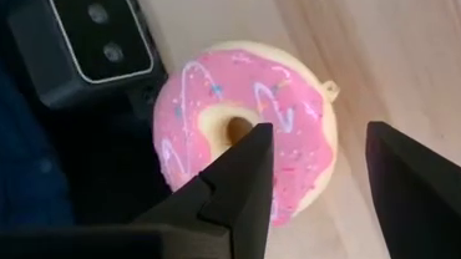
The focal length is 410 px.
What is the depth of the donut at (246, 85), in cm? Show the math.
Physical size ≈ 7.8 cm
Edge pixels: (159, 97), (336, 157)
Apparent size = √((336 - 159)² + (157 - 97)²) = 187 px
Depth = focal length × physical size / apparent size = 410 × 7.8 / 187 = 17.1 cm
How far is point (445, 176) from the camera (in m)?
0.074
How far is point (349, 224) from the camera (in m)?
0.186
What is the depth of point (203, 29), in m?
0.195
